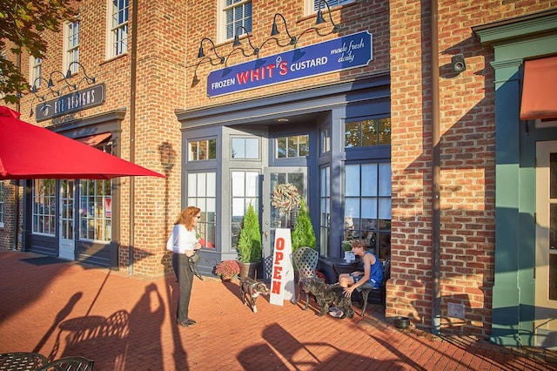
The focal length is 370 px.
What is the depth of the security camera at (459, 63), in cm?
452.7
